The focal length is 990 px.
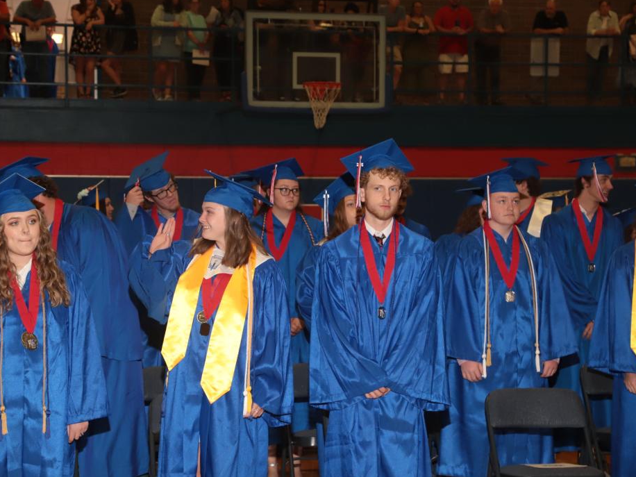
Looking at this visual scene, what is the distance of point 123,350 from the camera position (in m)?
5.57

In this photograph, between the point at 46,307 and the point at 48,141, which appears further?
the point at 48,141

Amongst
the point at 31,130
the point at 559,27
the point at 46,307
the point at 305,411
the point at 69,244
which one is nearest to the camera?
the point at 46,307

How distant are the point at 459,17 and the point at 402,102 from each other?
1.48 m

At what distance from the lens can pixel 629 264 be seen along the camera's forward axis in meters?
6.08

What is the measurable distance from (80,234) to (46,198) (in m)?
0.27

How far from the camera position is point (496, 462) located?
4.89 m

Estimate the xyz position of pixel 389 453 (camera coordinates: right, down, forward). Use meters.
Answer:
(0.33, 1.00, 4.60)

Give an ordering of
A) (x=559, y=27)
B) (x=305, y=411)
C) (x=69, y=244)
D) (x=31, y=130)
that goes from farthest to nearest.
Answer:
(x=559, y=27)
(x=31, y=130)
(x=305, y=411)
(x=69, y=244)

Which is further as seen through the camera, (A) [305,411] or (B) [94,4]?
(B) [94,4]

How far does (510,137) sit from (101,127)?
526 centimetres

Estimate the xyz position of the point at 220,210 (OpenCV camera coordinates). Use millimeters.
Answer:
(-467, -133, 4740)

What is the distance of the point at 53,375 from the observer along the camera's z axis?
14.6 feet

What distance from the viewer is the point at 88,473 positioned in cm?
547

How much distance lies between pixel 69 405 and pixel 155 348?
116 inches

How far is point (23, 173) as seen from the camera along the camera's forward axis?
5164 mm

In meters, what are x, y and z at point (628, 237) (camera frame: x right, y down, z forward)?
(2.12, -0.01, 6.78)

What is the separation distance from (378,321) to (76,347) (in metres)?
1.41

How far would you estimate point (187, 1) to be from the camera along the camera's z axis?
604 inches

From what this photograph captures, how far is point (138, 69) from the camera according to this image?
600 inches

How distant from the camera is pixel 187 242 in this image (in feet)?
16.8

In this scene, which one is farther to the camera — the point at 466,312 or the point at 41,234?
the point at 466,312

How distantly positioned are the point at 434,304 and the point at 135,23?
11122 millimetres
